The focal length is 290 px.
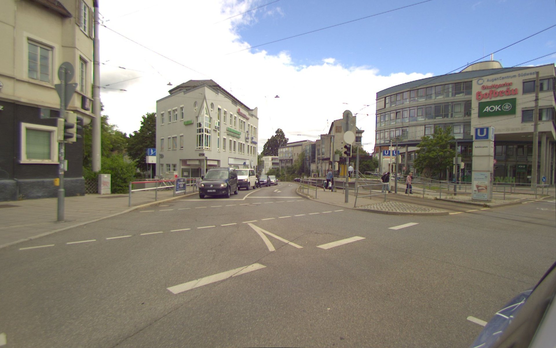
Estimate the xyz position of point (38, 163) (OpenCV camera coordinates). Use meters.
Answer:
(-11.33, -0.31, 13.84)

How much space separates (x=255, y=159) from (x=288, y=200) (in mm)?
36567

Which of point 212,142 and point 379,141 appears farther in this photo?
point 379,141

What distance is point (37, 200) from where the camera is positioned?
43.0ft

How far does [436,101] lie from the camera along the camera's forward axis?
50373mm

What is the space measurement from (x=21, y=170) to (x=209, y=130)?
18989mm

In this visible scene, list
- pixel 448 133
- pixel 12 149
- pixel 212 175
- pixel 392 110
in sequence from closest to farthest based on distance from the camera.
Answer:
pixel 12 149, pixel 212 175, pixel 448 133, pixel 392 110

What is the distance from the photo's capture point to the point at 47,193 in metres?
14.2

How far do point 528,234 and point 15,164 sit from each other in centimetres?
1880

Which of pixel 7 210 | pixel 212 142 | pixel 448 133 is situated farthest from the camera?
pixel 448 133

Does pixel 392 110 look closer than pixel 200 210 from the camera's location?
No

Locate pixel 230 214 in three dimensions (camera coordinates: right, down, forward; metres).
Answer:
(-1.49, 1.42, 9.75)

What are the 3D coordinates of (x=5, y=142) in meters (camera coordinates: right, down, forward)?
(-11.69, -1.17, 12.51)

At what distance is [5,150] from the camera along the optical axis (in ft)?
41.0

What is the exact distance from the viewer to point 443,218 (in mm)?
9043

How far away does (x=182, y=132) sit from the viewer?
110 ft

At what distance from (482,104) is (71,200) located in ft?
154

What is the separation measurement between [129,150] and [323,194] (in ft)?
129

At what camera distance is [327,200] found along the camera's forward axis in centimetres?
1438

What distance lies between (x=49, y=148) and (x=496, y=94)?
4790cm

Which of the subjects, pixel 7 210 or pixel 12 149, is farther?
pixel 12 149

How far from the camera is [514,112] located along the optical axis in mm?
36867

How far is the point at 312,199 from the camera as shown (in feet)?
50.0
